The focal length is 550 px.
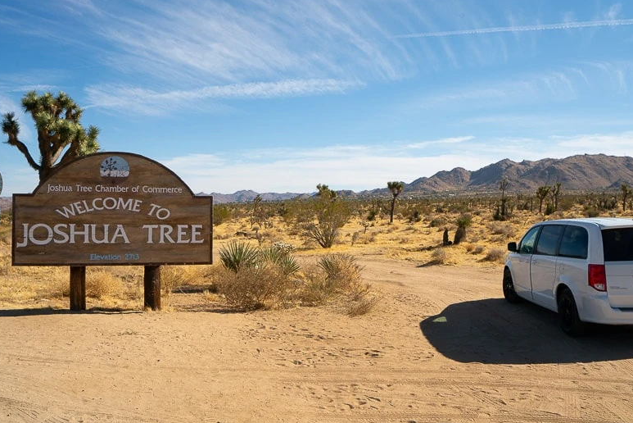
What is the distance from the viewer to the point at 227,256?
1291 centimetres

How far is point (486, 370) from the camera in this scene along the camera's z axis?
6789 millimetres

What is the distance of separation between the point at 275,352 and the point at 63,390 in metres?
2.70

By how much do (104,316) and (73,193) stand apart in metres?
2.31

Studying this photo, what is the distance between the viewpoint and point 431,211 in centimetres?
5266

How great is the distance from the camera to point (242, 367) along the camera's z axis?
22.7ft

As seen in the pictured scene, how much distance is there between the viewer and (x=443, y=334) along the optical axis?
856cm

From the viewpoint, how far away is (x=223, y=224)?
44.3 m

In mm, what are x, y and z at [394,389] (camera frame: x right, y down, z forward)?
(868, 1983, 6167)

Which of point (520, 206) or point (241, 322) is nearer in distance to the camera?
point (241, 322)

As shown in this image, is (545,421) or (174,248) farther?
(174,248)

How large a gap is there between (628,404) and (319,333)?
432cm

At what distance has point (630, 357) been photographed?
286 inches

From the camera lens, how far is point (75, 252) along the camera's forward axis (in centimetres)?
999

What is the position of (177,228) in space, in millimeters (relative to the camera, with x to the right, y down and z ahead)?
(-2601, 314, 10389)

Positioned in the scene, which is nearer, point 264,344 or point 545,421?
point 545,421

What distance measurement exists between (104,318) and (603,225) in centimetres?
791

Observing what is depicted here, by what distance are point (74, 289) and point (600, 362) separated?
8.61 meters

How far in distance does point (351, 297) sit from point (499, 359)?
15.0 ft

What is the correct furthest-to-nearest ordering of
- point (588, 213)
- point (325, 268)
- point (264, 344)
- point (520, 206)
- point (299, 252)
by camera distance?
point (520, 206) → point (588, 213) → point (299, 252) → point (325, 268) → point (264, 344)

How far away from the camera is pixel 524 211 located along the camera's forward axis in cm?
4819

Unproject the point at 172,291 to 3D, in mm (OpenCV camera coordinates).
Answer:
(-3329, 1846, 12876)

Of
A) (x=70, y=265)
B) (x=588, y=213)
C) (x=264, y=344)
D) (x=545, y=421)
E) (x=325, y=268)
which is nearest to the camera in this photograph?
(x=545, y=421)
